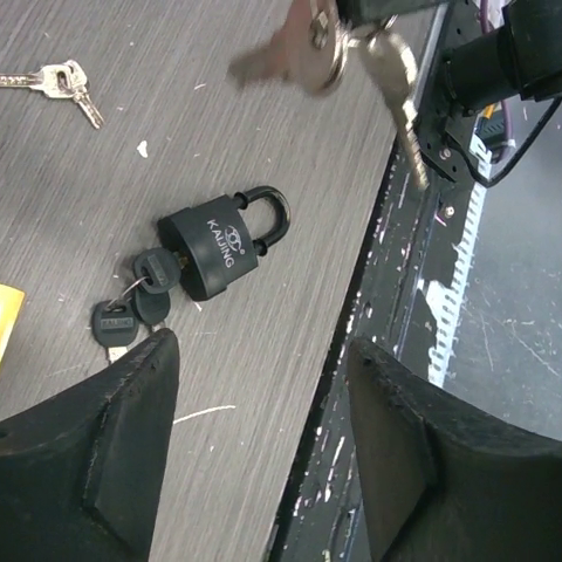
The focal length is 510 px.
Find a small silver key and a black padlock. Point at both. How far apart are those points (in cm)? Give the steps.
Small silver key: at (300, 57), depth ≈ 10.1 cm
Black padlock: at (204, 233), depth ≈ 30.9 cm
Difference in the image plane ≈ 4.7 cm
Depth difference = 30.9 − 10.1 = 20.8 cm
Straight-line distance = √(difference in the image plane² + depth difference²) = √(4.7² + 20.8²) = 21.3 cm
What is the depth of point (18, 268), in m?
0.275
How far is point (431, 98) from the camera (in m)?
0.473
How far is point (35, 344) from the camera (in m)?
0.278
